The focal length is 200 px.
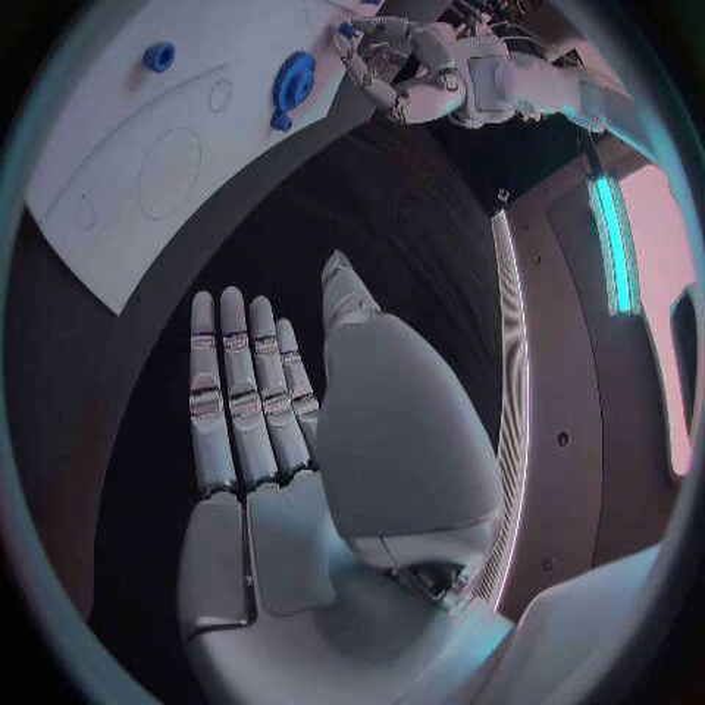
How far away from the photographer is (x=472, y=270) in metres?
1.33

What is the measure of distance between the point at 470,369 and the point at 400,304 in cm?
66.6

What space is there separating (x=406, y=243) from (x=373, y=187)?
0.962ft

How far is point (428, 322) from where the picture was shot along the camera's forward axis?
95.6 centimetres

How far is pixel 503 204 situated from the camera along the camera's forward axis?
173.0 cm

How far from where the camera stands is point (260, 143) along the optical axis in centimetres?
16.4

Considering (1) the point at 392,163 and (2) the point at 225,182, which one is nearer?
(2) the point at 225,182

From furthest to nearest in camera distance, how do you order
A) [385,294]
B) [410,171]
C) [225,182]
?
[410,171] > [385,294] > [225,182]

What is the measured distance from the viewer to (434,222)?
1126 mm

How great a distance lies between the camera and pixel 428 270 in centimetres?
101.2

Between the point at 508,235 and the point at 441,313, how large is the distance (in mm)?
1761

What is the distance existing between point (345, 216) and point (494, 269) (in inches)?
69.46

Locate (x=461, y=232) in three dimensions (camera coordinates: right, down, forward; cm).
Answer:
(92.1, -77.6, 133.8)

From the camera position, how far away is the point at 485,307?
54.19 inches

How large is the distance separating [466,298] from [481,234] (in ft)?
3.07

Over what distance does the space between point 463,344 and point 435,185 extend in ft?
3.32

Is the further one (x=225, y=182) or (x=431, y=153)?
(x=431, y=153)

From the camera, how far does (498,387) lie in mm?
1369

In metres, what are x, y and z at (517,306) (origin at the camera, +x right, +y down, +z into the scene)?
(1.685, -0.367, 1.520)

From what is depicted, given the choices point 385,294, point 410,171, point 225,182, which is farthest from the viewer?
point 410,171

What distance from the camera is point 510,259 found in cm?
165.5

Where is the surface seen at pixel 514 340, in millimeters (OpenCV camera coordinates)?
(1583, -93, 1486)

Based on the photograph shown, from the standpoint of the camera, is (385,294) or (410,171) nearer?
(385,294)
